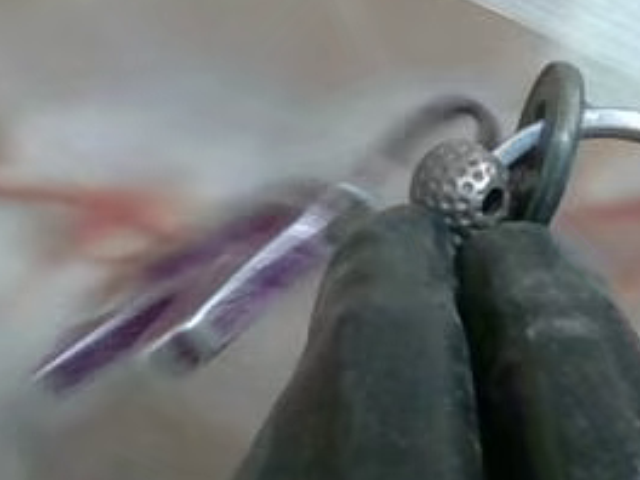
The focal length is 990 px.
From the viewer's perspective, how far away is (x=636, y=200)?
183 millimetres

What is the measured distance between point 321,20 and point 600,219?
6.5cm

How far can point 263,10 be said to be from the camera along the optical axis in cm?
16.0

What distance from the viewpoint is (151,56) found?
16.2 cm

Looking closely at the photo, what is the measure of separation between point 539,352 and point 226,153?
10.8 cm

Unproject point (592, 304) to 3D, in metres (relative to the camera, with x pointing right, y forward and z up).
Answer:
(0.022, 0.075, -0.005)

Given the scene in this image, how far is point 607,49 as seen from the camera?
0.556 ft

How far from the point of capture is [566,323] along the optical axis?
0.071m

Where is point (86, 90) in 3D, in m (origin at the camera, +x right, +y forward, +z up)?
(-0.037, 0.163, 0.024)

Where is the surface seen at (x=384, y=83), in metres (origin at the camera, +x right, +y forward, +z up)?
(0.011, 0.168, 0.027)

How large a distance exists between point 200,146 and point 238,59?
1.6cm

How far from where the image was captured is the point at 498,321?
0.245ft

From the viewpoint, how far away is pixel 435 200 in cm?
11.8

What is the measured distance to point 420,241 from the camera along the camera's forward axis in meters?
0.092

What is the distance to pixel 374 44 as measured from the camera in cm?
16.4
